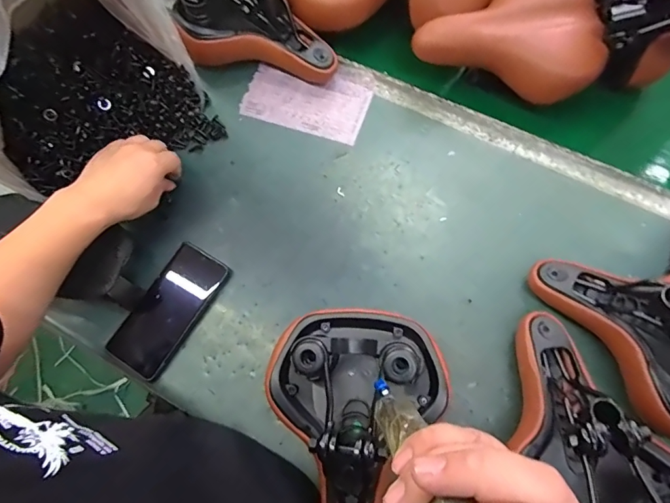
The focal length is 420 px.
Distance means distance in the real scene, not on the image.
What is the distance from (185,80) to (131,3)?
0.456 feet

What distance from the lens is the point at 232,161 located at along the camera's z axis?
0.602 m

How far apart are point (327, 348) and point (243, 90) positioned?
1.419 feet

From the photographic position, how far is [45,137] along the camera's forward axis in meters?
0.539

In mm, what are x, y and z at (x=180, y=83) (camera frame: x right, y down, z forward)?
(-222, -240, 603)

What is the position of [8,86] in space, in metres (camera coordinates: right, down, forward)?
(-0.405, -0.204, 0.523)

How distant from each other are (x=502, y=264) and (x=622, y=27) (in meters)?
0.326

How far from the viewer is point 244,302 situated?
21.04 inches

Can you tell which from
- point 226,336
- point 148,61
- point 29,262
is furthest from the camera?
point 148,61

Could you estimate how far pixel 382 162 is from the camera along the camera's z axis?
0.590 m

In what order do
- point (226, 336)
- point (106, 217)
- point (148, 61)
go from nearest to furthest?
point (106, 217) < point (226, 336) < point (148, 61)

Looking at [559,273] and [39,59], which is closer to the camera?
[559,273]

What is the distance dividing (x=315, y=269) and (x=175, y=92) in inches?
12.90

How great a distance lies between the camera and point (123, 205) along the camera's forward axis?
474 mm

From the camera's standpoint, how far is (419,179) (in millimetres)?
584

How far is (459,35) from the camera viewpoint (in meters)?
0.554

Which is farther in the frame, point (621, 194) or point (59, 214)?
point (621, 194)

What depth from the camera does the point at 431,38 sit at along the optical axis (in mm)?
560

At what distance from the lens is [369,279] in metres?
0.535

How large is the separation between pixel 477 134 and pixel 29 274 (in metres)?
0.575

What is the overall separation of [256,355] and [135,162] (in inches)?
10.46

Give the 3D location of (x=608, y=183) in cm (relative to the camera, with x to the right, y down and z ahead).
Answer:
(37.1, -9.2, 57.1)

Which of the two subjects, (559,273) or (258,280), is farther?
(258,280)
